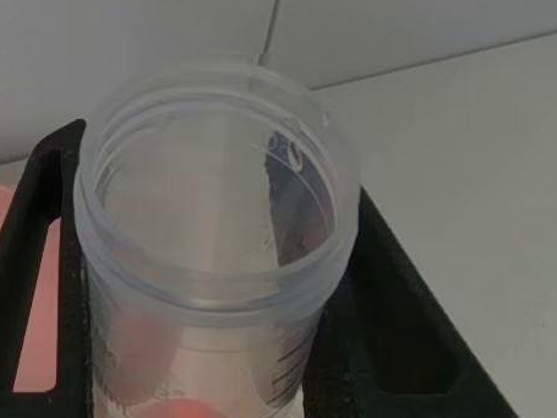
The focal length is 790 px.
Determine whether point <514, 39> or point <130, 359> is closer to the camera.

Point <130, 359>

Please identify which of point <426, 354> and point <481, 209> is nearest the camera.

Point <426, 354>

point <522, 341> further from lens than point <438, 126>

No

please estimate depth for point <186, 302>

8.7 centimetres

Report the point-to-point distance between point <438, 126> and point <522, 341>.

14.1 centimetres

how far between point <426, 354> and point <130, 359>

3.5 centimetres

